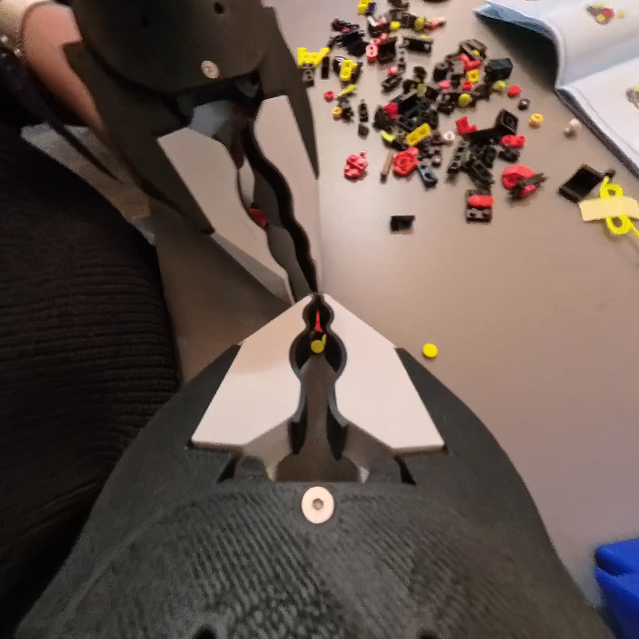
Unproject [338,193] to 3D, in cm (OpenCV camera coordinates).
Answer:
(1.5, -9.8, 20.9)

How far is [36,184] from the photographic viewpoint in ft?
0.531

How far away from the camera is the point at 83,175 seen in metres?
0.227

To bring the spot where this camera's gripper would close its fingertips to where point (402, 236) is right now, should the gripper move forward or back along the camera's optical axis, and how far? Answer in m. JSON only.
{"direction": "forward", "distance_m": 0.038}

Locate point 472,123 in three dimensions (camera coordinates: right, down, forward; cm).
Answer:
(12.2, -15.6, 21.3)

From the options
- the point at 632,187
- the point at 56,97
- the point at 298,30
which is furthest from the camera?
the point at 298,30

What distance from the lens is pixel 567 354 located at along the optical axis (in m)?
0.154

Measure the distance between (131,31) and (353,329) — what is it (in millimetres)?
135

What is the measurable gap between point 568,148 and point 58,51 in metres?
0.314

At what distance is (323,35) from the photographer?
269mm

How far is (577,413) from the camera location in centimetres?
14.5

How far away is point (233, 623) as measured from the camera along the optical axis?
0.123 feet

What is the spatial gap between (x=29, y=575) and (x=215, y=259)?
18.1 centimetres

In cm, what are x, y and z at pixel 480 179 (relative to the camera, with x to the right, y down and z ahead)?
(11.5, -10.0, 19.1)

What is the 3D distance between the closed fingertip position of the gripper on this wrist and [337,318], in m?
0.044

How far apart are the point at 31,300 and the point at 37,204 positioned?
0.065m

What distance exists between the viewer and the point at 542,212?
183 millimetres

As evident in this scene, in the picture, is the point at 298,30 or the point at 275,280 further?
the point at 298,30

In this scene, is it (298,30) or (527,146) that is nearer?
(527,146)

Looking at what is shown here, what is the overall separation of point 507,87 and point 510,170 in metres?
0.093

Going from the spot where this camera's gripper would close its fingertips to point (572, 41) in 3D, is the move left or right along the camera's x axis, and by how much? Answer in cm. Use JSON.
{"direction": "right", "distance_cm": 18.8}

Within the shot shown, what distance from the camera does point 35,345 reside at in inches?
4.99

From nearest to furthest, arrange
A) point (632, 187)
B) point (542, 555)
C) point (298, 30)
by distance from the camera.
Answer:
point (542, 555) < point (632, 187) < point (298, 30)

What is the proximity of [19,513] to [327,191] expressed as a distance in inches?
9.55

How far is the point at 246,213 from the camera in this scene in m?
0.132

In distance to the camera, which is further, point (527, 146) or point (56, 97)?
point (527, 146)

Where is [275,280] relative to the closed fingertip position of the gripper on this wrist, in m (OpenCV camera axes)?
(-0.025, -0.008, -0.001)
